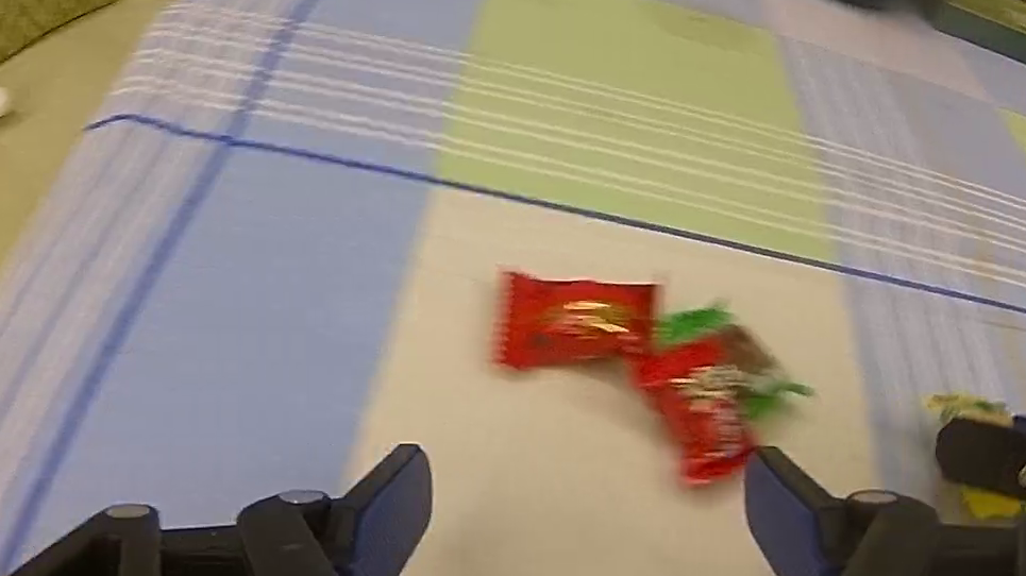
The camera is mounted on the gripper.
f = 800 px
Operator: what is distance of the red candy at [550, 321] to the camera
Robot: Approximately 0.223 meters.
